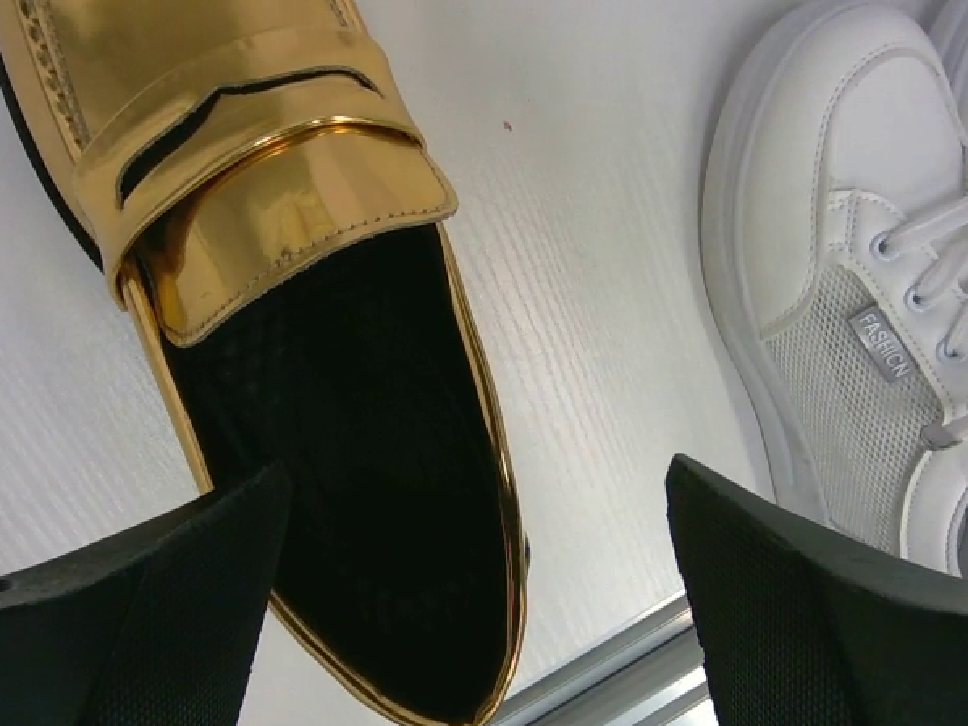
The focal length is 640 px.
tcp to the white sneaker located at (x=845, y=202) along the approach axis, how far
[inches] A rough figure will do. Tell me briefly.

4 inches from the fingertips.

Is the white sneaker located at (x=845, y=202) on the left or right of the gripper as seen in the photo? Tell me briefly.

Right, judging by the image.

Before grasping the gold shoe located at (x=228, y=146), does the gripper need to go left?

Yes

how far away is the gold shoe located at (x=228, y=146) from the camera in this shot
[inches] A rough figure will do. Tell me briefly.

5 inches or so.

